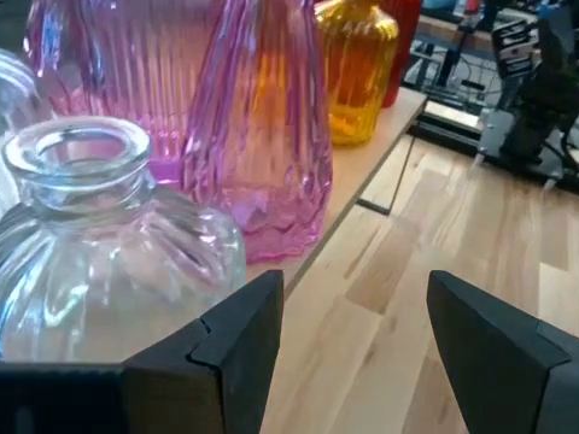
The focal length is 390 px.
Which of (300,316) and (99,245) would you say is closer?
(99,245)

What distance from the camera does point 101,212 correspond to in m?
0.138

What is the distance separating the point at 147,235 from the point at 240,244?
35mm

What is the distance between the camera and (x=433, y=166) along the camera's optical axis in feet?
1.846

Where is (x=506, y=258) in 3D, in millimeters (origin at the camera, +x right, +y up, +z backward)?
(243, -47, -416)

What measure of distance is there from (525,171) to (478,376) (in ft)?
1.924

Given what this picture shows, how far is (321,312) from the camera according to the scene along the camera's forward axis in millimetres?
336

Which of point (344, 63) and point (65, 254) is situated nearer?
point (65, 254)

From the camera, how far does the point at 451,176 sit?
0.546m

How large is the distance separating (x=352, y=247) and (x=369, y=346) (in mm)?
117

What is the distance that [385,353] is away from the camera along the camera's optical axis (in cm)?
30.9

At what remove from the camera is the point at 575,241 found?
0.454 m

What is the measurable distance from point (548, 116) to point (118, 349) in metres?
0.606

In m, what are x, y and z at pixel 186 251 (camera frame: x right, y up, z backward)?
(-0.037, -0.013, -0.146)

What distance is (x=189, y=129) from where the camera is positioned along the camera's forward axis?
162 mm

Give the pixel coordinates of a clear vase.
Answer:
(81,252)

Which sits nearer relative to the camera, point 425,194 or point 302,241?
point 302,241

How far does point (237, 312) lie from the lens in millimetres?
79
